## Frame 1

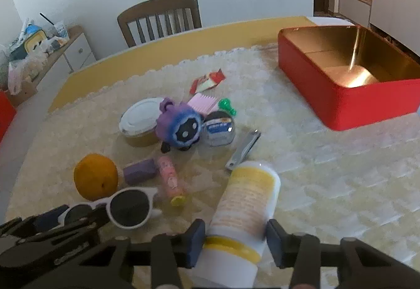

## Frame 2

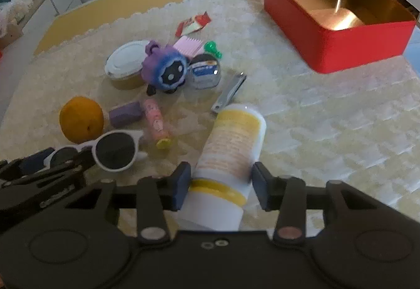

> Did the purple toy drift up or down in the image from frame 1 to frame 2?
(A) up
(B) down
A
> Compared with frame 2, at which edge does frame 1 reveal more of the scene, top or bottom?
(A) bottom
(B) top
B
